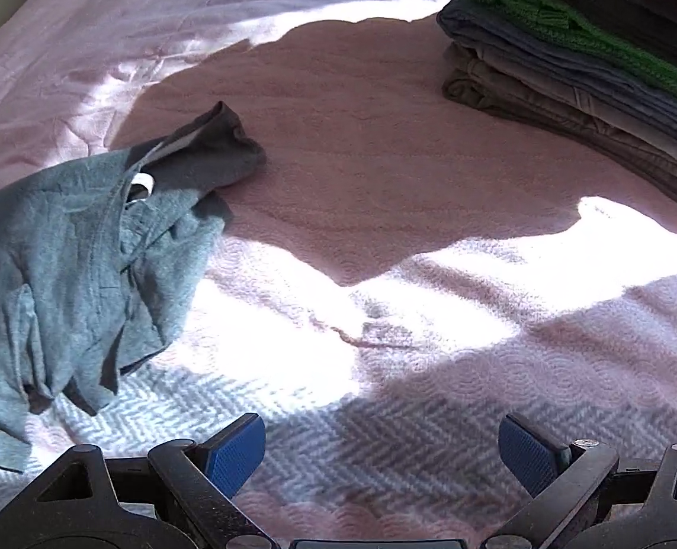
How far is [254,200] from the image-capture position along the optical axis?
12.88 inches

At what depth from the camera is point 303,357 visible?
25.9 centimetres

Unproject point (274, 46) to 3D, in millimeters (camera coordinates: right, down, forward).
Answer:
(-72, -245, 426)

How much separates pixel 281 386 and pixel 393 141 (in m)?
0.216

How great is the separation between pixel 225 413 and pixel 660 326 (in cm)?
27.1

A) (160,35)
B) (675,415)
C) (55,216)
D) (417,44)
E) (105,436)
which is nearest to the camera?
(675,415)

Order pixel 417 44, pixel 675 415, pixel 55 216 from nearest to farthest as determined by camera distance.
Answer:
pixel 675 415, pixel 55 216, pixel 417 44

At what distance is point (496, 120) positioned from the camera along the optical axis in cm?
35.4

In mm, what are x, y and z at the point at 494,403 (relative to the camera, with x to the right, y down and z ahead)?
(82, 67, 215)

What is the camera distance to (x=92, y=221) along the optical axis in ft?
1.022

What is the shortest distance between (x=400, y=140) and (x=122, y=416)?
292 millimetres

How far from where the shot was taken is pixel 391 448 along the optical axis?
0.221 meters

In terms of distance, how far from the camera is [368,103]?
15.03 inches

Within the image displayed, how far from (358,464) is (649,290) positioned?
0.702 ft

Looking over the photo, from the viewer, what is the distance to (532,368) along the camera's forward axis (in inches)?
8.71

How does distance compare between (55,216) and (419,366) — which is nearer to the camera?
(419,366)

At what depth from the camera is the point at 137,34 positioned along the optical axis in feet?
1.623

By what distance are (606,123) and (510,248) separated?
14.9cm

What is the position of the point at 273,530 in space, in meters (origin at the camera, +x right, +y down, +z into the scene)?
(-0.038, 0.137, 0.208)

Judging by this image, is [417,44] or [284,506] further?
[417,44]

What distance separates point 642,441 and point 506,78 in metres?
0.297

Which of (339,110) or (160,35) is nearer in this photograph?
(339,110)

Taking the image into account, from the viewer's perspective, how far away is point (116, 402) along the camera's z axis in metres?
0.247
